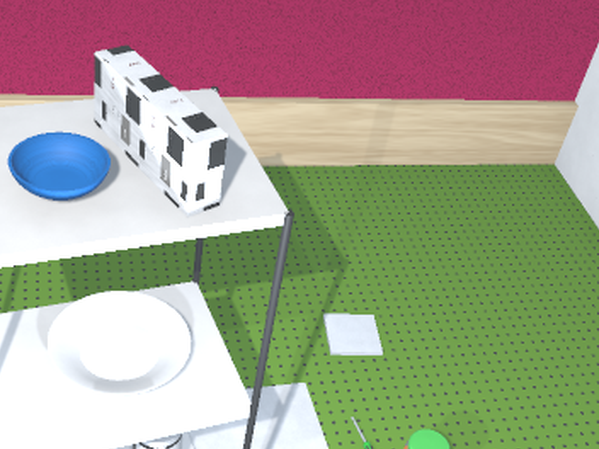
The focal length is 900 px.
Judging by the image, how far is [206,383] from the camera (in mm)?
1039

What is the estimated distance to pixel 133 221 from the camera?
2.612ft

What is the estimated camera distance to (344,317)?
158.7 cm

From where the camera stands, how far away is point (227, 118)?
3.105 ft

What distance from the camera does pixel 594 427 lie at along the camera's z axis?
148.4 centimetres

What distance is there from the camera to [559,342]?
1.63 metres

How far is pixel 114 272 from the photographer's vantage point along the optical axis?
5.239 feet

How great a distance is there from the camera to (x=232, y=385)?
104.3cm
